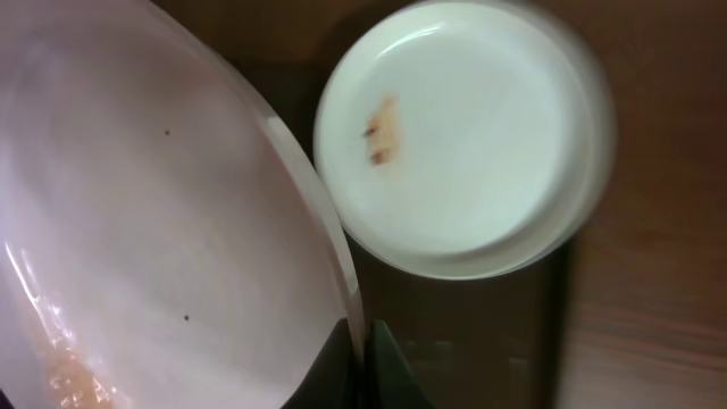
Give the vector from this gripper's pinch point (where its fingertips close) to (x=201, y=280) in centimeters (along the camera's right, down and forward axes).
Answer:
(-5.6, -0.7, 3.6)

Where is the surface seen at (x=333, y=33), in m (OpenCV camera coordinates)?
(-0.022, -0.142, 0.307)

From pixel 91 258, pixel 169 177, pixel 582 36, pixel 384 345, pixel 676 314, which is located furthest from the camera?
pixel 582 36

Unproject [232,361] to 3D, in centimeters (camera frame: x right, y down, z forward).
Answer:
(-4.6, 5.7, 13.1)

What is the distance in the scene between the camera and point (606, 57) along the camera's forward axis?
29.4cm

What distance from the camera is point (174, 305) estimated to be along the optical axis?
0.139m

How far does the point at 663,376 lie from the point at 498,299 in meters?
0.123

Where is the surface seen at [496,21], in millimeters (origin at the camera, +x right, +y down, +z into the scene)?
(95, -126, 253)

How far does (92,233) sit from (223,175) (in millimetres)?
76

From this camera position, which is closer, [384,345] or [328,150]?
[384,345]

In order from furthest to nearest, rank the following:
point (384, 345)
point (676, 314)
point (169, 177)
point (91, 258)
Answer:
point (676, 314) > point (91, 258) > point (169, 177) > point (384, 345)

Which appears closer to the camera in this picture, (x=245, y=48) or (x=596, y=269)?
(x=596, y=269)

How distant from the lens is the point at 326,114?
262mm

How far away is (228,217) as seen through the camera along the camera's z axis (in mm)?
120

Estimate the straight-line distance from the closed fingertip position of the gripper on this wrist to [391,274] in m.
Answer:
0.179

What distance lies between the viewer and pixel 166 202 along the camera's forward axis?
0.131m

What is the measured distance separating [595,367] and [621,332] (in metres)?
0.031

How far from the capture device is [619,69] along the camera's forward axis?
292mm

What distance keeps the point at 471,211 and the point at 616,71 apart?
0.168 m

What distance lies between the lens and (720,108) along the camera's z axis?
0.284 meters

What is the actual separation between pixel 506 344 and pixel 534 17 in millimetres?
261

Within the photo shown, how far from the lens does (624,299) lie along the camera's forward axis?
263 mm

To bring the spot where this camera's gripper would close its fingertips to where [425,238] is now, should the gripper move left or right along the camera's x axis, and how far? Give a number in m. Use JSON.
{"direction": "right", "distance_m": 0.047}

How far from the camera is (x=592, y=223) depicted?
10.73 inches

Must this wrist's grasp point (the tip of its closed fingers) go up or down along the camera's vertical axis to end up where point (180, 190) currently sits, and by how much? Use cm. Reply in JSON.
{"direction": "up", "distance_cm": 3.9}

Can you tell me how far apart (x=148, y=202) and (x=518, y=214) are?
0.760ft
